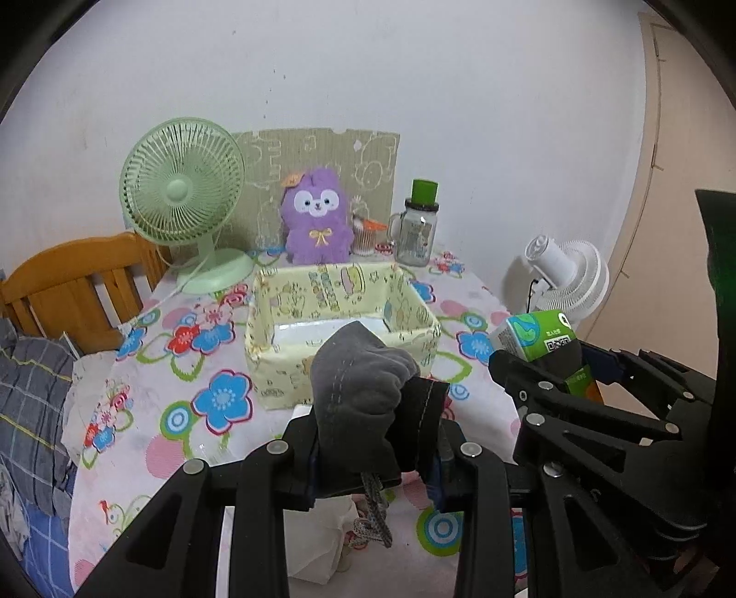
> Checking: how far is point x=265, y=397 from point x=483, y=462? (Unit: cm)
Around 25.7 centimeters, point to point.
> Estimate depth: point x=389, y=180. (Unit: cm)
About 61.7 centimeters.
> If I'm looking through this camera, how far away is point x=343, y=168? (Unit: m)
Somewhere near 0.576 meters.
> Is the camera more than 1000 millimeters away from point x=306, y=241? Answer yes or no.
No
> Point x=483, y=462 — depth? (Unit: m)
About 0.070 meters.
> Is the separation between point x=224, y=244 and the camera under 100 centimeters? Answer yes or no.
Yes
